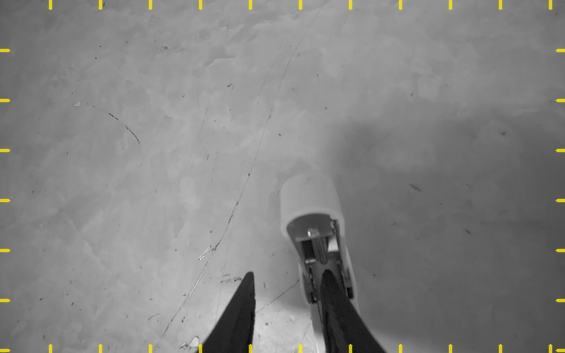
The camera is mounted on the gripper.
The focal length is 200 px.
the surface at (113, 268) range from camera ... 15.2 cm
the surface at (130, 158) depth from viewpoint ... 16.5 cm
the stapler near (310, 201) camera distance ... 6.4 cm
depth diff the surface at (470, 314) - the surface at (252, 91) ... -4.7 cm
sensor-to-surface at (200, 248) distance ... 14.1 cm
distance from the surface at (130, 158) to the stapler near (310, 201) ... 17.3 cm
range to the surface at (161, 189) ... 15.5 cm
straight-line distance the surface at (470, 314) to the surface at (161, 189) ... 21.1 cm
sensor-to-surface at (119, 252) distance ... 15.3 cm
